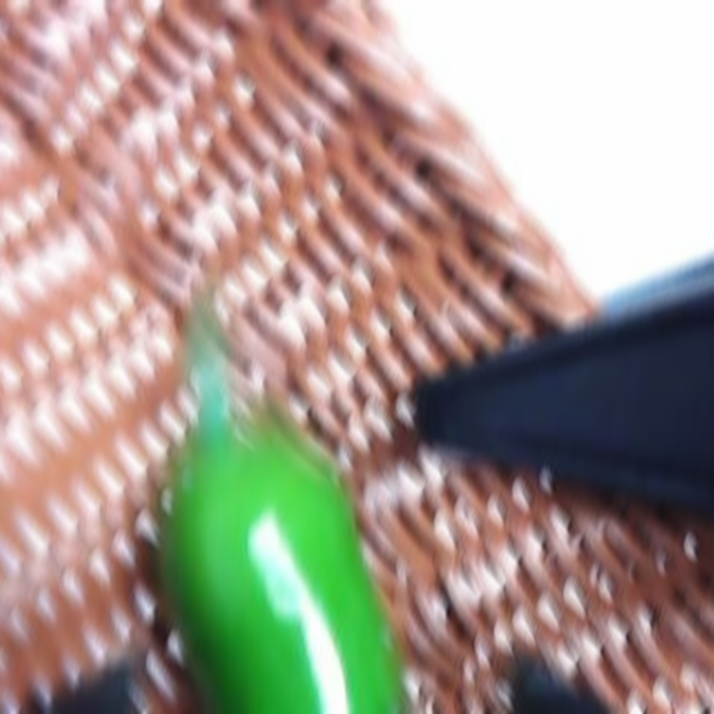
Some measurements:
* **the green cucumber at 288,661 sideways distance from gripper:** 0.2 inches left
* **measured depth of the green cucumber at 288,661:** 5.5 inches
